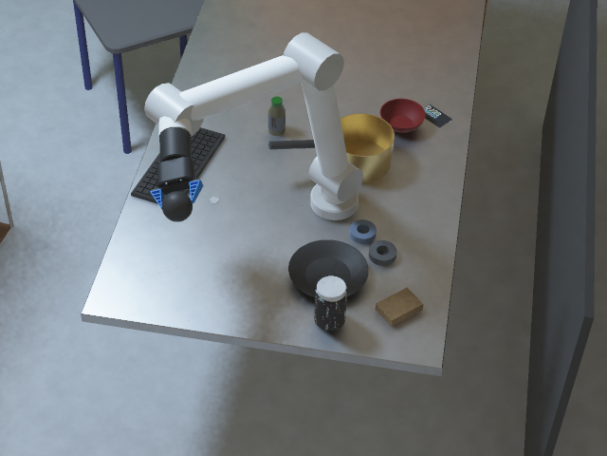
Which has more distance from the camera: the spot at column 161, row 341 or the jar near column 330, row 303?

the spot at column 161, row 341

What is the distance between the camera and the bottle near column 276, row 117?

roughly 327 cm

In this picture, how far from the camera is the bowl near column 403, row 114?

roughly 338 cm

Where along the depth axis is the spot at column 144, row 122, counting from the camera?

roughly 432 cm

